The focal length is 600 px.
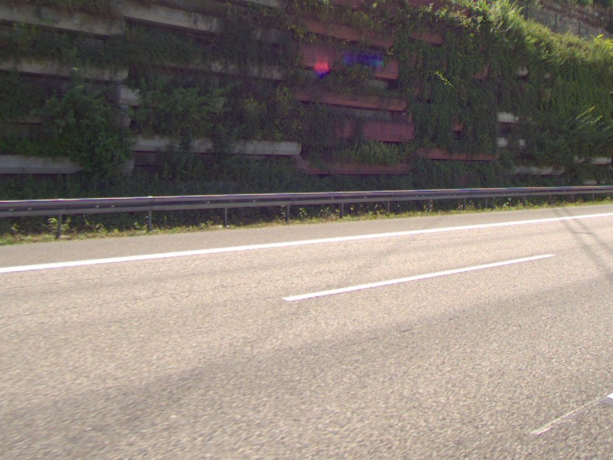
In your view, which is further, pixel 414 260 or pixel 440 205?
pixel 440 205

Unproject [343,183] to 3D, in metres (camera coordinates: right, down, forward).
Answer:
(1.29, -1.55, 20.90)

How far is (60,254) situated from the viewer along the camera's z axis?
9895 mm

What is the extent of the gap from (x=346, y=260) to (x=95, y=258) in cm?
406

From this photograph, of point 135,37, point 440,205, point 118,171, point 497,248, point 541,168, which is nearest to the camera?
point 497,248

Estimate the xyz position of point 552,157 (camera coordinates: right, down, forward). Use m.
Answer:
(12.59, -3.56, 30.37)

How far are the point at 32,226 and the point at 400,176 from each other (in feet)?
44.3

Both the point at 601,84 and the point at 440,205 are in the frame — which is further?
the point at 601,84

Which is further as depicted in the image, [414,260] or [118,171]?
[118,171]

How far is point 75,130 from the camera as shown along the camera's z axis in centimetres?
1531

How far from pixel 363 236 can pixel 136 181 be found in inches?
270

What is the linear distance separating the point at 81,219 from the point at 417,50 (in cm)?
1585

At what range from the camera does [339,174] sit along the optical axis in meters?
20.9

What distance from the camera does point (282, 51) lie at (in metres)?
19.9

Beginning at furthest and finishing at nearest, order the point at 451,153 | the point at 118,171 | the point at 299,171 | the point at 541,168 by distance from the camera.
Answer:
the point at 541,168
the point at 451,153
the point at 299,171
the point at 118,171

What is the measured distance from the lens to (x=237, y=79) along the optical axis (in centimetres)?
1957

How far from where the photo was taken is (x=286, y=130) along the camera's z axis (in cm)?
1971

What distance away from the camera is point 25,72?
15581 mm

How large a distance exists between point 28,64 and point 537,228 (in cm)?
1331

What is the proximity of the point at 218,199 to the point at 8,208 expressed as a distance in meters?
4.65

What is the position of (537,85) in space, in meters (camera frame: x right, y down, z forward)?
(11.82, -7.07, 30.12)

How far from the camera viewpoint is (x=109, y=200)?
42.5 feet

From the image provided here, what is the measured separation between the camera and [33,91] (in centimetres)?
1497
